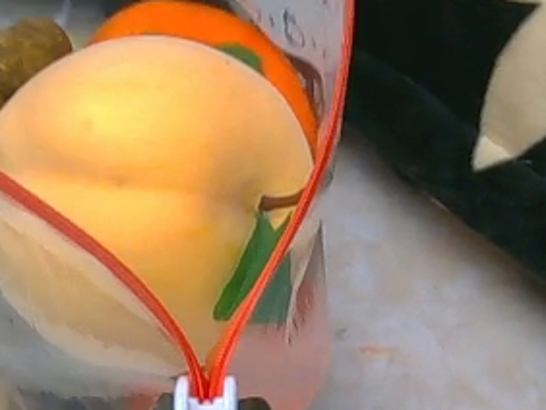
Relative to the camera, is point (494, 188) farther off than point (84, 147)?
yep
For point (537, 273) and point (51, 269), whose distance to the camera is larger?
point (537, 273)
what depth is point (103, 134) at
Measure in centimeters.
roughly 15.8 centimeters
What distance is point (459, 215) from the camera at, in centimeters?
roughly 38.6 centimeters
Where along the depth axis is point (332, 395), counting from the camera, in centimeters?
roughly 36.0 centimeters
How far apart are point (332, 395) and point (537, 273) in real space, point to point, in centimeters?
roughly 11.5 centimeters
